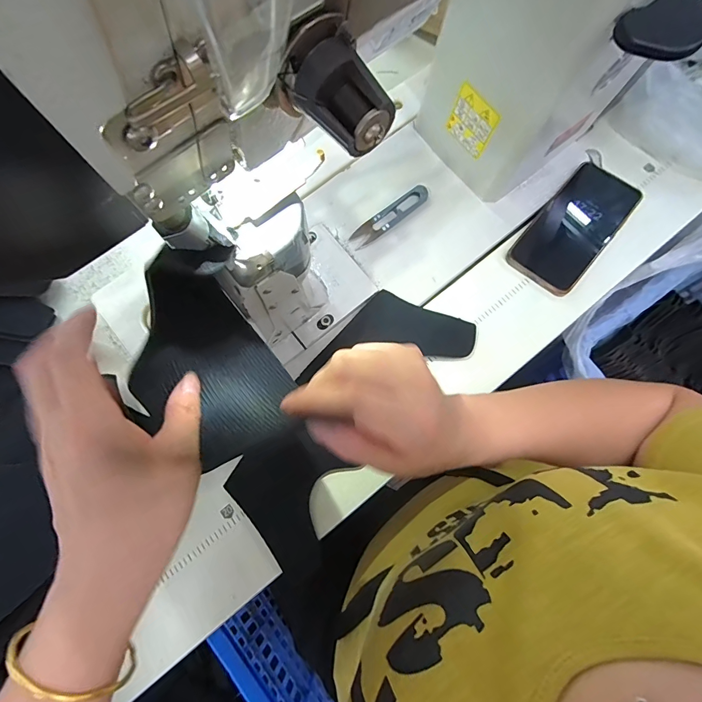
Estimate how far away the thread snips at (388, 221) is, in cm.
43.3
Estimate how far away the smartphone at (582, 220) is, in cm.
42.6
